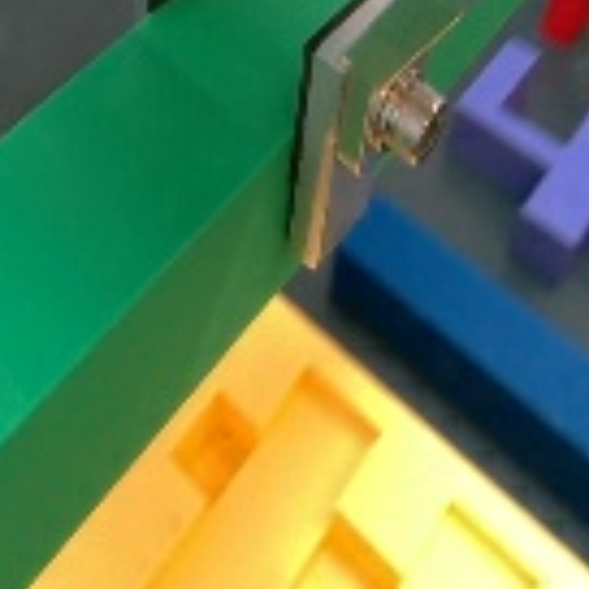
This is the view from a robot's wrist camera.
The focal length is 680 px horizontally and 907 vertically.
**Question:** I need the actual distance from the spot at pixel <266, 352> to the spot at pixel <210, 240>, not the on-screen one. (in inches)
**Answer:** 8

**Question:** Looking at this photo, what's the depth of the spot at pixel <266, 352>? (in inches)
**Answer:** 12

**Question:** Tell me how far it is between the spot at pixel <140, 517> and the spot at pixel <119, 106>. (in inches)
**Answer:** 7

